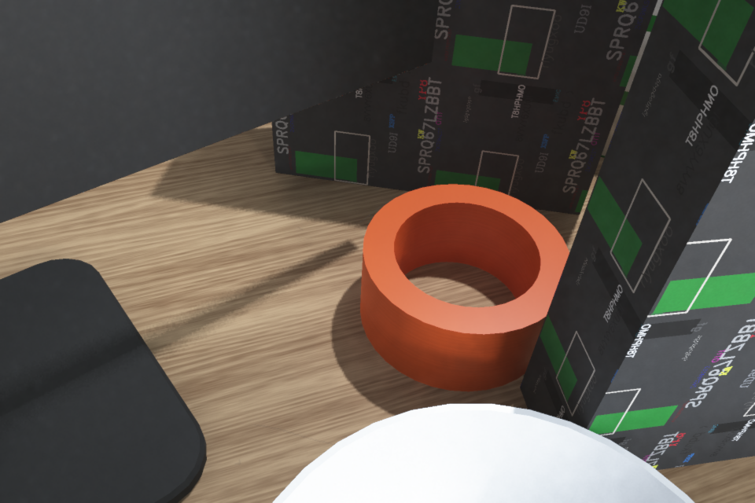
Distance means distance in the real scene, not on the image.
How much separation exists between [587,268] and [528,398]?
0.325ft

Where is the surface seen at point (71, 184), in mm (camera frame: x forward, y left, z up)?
(253, 118, 26)

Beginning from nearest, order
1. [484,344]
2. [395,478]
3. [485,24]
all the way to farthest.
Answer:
[395,478] → [484,344] → [485,24]

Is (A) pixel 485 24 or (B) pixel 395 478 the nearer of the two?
(B) pixel 395 478

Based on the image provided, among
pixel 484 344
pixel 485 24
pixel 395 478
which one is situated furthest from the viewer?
pixel 485 24

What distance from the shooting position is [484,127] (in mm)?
399

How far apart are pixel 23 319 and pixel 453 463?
0.232 m

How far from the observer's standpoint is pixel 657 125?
7.86 inches

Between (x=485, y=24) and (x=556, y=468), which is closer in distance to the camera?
(x=556, y=468)

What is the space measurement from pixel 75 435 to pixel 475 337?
0.615 feet

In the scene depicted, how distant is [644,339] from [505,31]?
20.0 centimetres

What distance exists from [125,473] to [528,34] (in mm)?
295

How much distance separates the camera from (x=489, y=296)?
1.250ft

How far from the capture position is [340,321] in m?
0.363

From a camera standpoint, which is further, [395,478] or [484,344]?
[484,344]

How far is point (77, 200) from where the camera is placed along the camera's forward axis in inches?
16.58

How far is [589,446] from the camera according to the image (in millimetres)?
262

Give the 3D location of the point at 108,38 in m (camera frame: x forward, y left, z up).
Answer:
(0.229, 0.094, 0.074)

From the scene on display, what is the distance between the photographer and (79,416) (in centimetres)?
30.3

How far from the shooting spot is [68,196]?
255 mm

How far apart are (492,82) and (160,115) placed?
0.197m

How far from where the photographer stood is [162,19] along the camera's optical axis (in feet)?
0.776

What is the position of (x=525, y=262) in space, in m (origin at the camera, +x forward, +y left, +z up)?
(0.360, -0.082, -0.006)
